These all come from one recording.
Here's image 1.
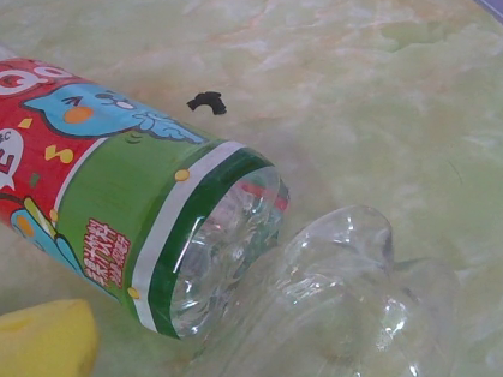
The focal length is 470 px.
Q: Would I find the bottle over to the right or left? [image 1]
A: Left
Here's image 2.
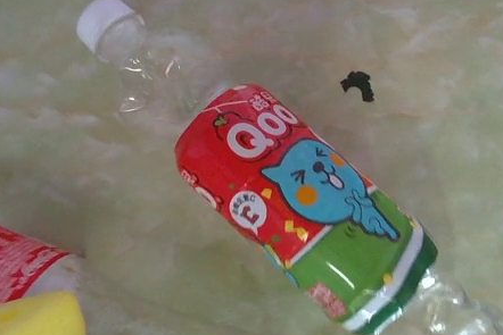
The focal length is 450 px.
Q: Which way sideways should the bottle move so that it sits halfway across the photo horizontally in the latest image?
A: Left
